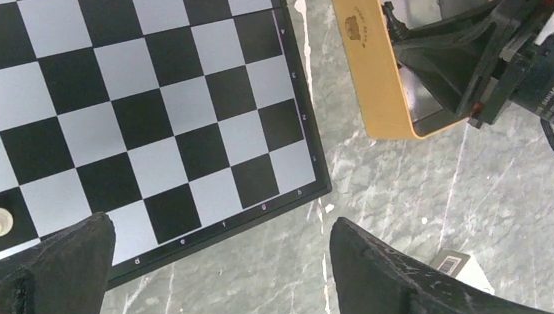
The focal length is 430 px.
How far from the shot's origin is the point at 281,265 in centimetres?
33.9

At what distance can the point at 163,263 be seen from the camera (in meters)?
0.27

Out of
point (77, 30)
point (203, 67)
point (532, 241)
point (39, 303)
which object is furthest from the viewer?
point (532, 241)

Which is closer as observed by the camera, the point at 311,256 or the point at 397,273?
the point at 397,273

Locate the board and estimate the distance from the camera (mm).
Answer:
(85, 78), 245 mm

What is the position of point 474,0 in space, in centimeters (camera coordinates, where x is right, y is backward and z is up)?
(16.7, -38.6, 13.3)

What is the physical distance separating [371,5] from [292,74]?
0.243 ft

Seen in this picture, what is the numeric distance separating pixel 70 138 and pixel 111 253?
127 mm

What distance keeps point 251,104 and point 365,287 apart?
0.685 ft

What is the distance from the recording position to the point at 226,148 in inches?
11.53

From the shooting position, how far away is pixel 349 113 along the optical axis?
36.7 cm

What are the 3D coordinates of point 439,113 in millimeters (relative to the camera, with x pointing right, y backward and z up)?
(146, -407, 39)

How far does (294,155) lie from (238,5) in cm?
11.2

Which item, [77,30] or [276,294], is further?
[276,294]

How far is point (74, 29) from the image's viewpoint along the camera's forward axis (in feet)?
0.79

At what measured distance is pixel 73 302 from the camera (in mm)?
107

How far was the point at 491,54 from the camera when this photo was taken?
28.5 cm

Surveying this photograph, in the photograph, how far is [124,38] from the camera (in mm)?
256
